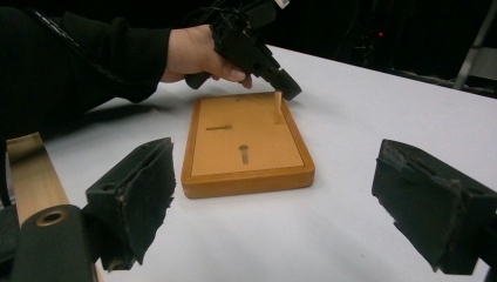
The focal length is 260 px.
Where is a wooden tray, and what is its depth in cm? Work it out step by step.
Position in the image: (247, 156)
Edge pixels: (185, 149), (302, 137)
Size in pixels = √((302 − 185)² + (149 − 137)²) = 118 px
True size ≈ 12.4 cm
Distance from the camera = focal length × true size ÷ size in pixels = 260 × 12.4 ÷ 118 = 27.3 cm
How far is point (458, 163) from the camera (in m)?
0.255
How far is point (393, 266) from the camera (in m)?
0.175
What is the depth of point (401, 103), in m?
0.364
